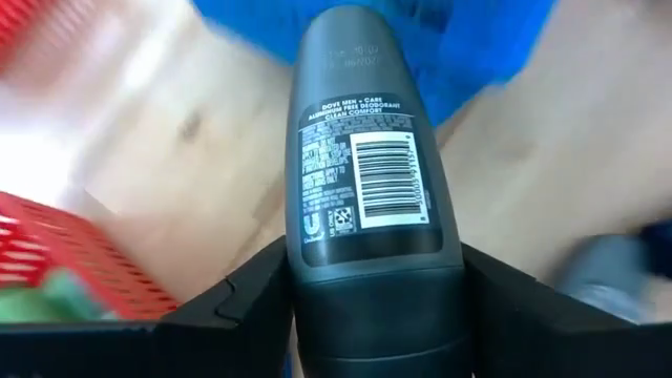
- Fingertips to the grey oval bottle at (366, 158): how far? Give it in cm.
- 4.0 cm
